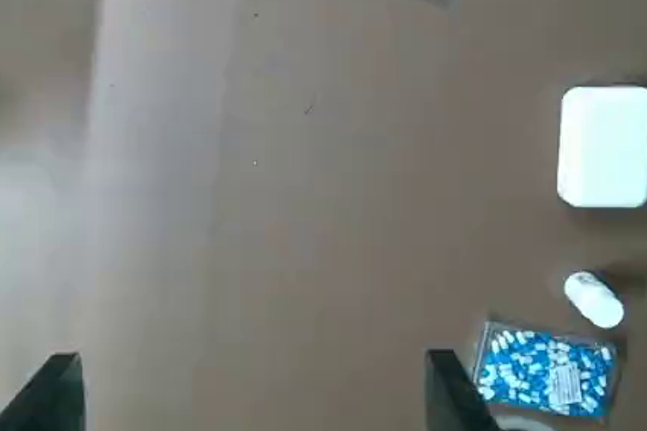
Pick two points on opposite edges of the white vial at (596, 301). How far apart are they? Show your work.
Physical size ≈ 6.1 cm
Endpoints: (572, 274), (616, 324)
Size in the image = √((616 − 572)² + (324 − 274)²) = 67 px
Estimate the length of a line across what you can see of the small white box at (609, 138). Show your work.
Physical size ≈ 10.7 cm
Endpoints: (606, 205), (613, 85)
Size in the image = √((613 − 606)² + (205 − 85)²) = 120 px
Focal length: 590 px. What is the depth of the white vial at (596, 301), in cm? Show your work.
Depth = focal length × physical size ÷ size in the image = 590 × 6.1 ÷ 67 = 53.7 cm
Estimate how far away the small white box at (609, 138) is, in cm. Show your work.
Depth = focal length × physical size ÷ size in the image = 590 × 10.7 ÷ 120 = 52.6 cm
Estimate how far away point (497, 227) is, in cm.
57.0
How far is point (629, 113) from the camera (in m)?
0.51
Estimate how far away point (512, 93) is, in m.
0.55
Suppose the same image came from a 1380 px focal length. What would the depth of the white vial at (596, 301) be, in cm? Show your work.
Depth = focal length × physical size ÷ size in the image = 1380 × 6.1 ÷ 67 = 125.6 cm
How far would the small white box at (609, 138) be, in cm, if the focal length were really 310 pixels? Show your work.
Depth = focal length × physical size ÷ size in the image = 310 × 10.7 ÷ 120 = 27.6 cm
